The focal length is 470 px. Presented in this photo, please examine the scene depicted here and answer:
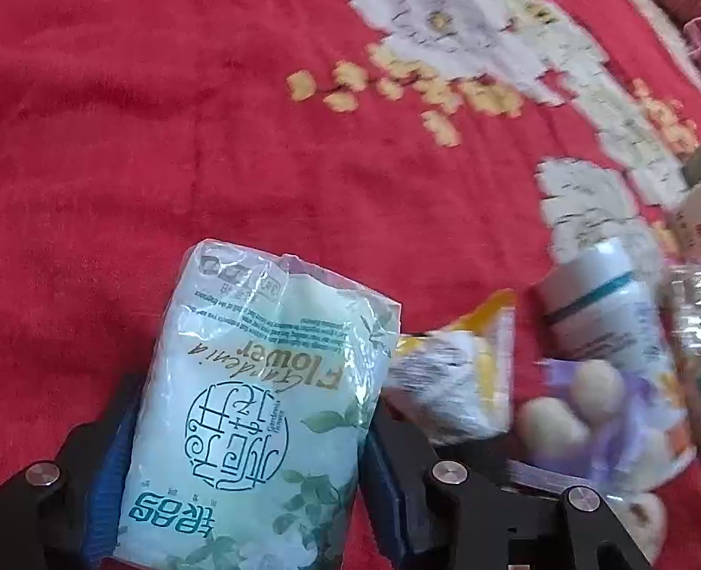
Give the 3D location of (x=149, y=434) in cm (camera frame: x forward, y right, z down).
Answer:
(8.3, -3.9, 3.0)

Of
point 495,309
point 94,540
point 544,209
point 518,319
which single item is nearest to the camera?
point 94,540

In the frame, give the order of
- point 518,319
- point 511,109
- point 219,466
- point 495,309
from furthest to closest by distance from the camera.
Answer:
point 511,109
point 518,319
point 495,309
point 219,466

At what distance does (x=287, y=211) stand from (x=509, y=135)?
153mm

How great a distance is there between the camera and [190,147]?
172mm

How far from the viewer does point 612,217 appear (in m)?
0.250

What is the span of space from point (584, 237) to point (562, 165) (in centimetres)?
4.9

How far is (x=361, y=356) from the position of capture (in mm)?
103

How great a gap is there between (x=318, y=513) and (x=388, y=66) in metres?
0.234

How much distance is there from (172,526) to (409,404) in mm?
82

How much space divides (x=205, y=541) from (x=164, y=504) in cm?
1.1

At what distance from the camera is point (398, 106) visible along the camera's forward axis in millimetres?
227

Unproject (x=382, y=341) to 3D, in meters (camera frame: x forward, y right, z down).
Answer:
(0.107, 0.008, 0.013)

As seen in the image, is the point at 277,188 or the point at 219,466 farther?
the point at 277,188

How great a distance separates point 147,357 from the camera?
0.437 feet

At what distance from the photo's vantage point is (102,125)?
0.537 feet

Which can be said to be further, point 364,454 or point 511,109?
point 511,109

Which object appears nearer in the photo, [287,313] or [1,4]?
[287,313]

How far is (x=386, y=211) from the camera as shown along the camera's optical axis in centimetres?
19.0

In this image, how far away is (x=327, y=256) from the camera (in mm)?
169

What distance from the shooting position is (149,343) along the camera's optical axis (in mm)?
135

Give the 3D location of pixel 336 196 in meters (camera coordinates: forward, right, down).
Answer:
(0.184, -0.005, -0.035)

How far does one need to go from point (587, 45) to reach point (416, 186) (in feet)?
1.104
